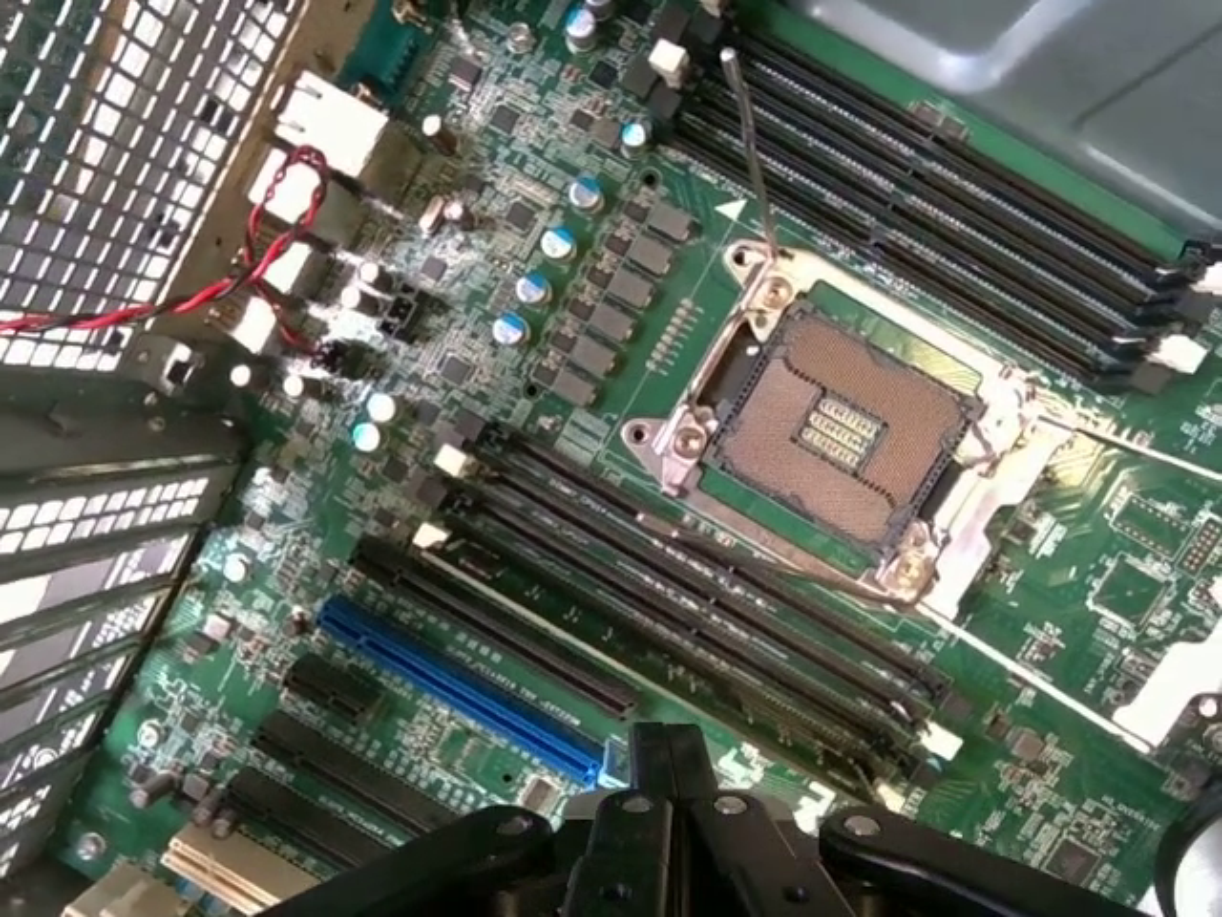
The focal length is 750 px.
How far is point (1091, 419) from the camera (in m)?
0.203
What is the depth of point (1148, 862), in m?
0.211
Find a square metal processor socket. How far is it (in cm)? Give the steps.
Pixel: (837, 428)
Edges: (749, 380), (932, 482)
Size in pixels = √((932 − 749)² + (482 − 380)²) = 210 px
Real size ≈ 5.7 cm
Distance from the camera = focal length × real size ÷ size in pixels = 750 × 5.7 ÷ 210 = 20.4 cm
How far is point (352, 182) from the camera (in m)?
0.189
